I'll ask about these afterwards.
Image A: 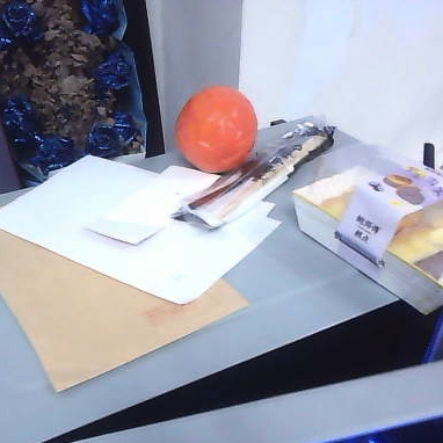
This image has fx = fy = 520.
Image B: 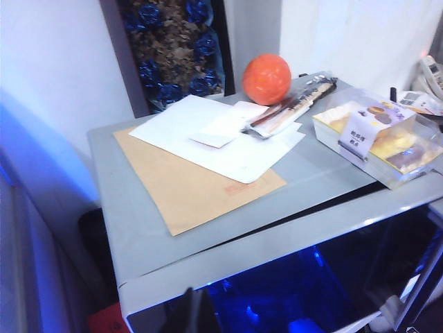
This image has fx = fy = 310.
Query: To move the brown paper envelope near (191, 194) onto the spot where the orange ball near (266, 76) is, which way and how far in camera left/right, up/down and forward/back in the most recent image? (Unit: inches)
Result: Right 3.9 in, up 6.6 in and forward 4.3 in.
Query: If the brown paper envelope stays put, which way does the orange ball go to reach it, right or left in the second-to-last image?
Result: Left.
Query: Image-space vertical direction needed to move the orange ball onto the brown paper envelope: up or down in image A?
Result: Down.
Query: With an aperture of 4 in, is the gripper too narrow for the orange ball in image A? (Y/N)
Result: N.
